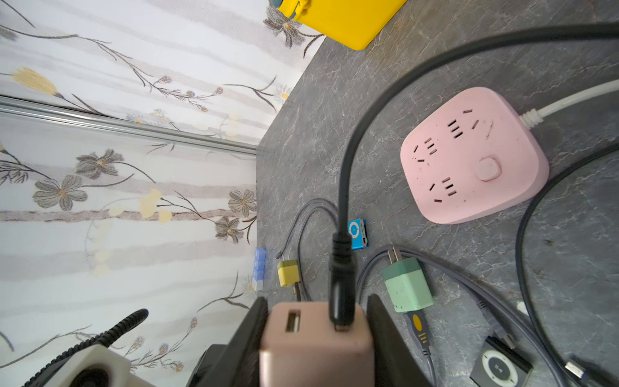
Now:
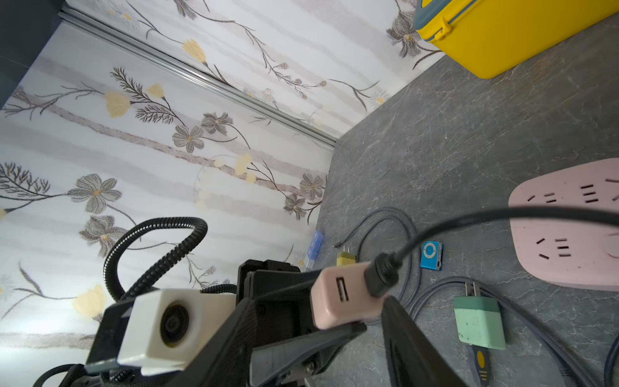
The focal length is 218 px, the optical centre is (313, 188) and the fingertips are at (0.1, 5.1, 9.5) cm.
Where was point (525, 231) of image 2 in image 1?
[419, 182]
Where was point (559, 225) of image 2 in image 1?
[441, 166]
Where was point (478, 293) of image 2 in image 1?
[400, 257]
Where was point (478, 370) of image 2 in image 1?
[417, 334]
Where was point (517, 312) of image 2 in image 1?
[434, 262]
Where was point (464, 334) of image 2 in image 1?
[397, 304]
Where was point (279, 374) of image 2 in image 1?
out of view
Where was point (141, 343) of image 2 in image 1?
out of view
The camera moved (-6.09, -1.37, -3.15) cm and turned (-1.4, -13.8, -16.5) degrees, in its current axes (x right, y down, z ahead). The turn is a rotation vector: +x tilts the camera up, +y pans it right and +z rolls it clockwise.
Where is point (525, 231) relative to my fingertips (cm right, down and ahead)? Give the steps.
Same point in image 1: (419, 182)
Lens distortion: small
With the camera's turn undone = (419, 182) rotated by (1.4, 13.8, 16.5) degrees = (491, 219)
Parallax in x = 491 - 525 = -34 px
Pixels from centre = 491 - 313 = 178 px
Depth = (focal length * move right - pixels from centre * move ahead) / parallax = (218 * (-6.09) - 178 * (-3.15)) / (-34) = (-1327.62 - (-560.7)) / (-34) = -766.92 / (-34) = 22.6 cm
Right of the camera ~ 21.9 cm
Down from the camera ~ 4.3 cm
From the fingertips = (right, down, depth) - fingertips = (21.9, 4.3, 22.6) - (0.1, 5.1, 9.5) = (21.8, -0.8, 13.1) cm
Between the fingers? no
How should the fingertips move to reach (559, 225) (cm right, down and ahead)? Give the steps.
Same point in image 1: (441, 166)
Lens distortion: small
With the camera's turn undone = (441, 166) rotated by (1.4, 13.8, 16.5) degrees = (527, 209)
Parallax in x = 527 - 559 = -32 px
Pixels from centre = 527 - 313 = 214 px
Depth = (focal length * move right - pixels from centre * move ahead) / parallax = (218 * (-6.09) - 214 * (-3.15)) / (-32) = (-1327.62 - (-674.1)) / (-32) = -653.52 / (-32) = 20.4 cm
Right of the camera ~ 23.0 cm
Down from the camera ~ 3.3 cm
From the fingertips = (right, down, depth) - fingertips = (23.0, 3.3, 20.4) - (0.1, 5.1, 9.5) = (22.9, -1.8, 10.9) cm
Between the fingers? no
